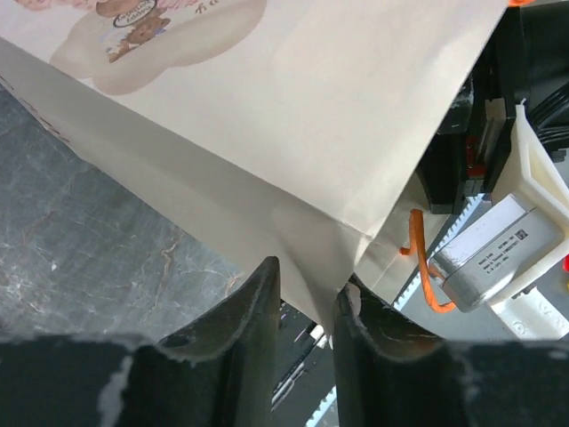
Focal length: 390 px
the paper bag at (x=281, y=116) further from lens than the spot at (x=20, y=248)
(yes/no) No.
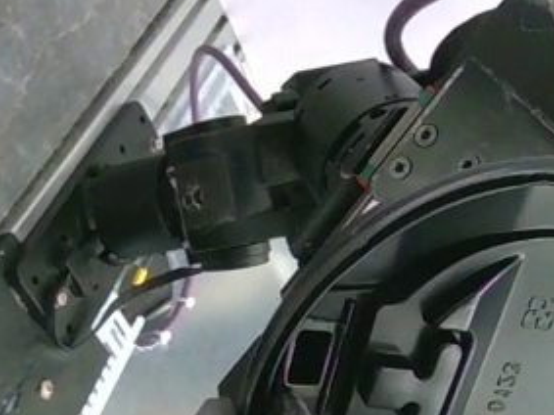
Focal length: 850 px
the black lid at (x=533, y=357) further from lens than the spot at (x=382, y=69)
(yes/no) No.
